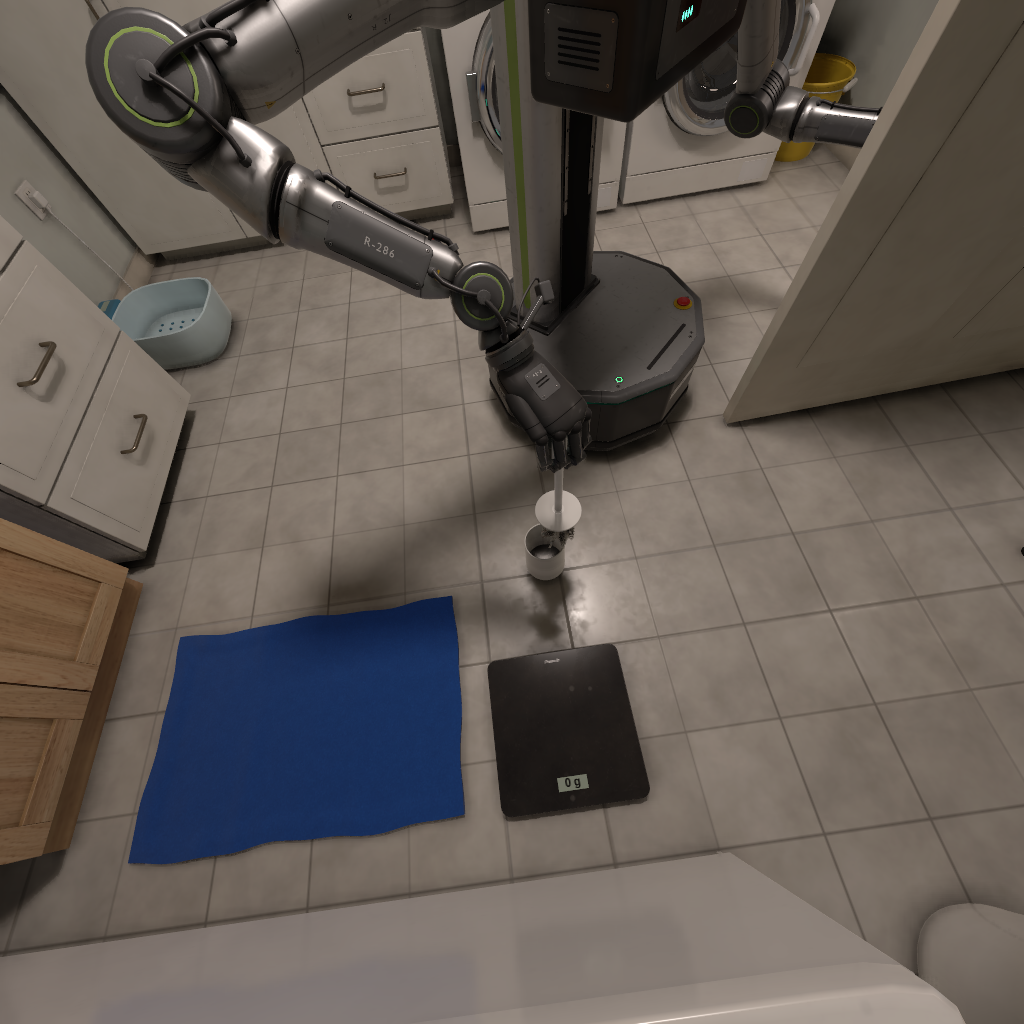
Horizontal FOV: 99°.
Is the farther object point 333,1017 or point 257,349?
point 257,349

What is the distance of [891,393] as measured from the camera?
126.9cm

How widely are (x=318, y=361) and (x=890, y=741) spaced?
1.887 m

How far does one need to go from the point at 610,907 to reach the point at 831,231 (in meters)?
1.161

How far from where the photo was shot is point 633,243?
1.696m

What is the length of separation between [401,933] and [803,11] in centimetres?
248.9

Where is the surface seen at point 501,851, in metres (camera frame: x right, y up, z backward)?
(-0.021, -0.667, -0.851)

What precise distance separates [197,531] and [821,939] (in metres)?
1.522

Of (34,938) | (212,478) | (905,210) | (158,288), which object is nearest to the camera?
(905,210)

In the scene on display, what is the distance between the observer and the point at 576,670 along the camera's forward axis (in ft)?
3.184

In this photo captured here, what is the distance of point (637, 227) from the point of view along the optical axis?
1.742 m

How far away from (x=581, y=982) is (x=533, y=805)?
0.439 meters

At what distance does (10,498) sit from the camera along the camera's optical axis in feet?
2.909

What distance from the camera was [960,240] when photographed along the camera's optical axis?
0.837m

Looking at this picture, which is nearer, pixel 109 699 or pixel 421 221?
pixel 109 699

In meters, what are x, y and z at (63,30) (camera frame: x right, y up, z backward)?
(-1.314, 1.411, -1.270)

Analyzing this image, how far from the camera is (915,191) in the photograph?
2.414ft

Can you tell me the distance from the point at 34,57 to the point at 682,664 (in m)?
2.528

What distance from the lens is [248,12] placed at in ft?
1.260

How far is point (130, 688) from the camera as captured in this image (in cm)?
106.1

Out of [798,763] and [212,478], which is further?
[212,478]

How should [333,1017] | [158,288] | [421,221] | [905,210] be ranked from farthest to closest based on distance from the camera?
[421,221] > [158,288] > [905,210] > [333,1017]

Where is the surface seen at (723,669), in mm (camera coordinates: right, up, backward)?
(472, -352, -968)
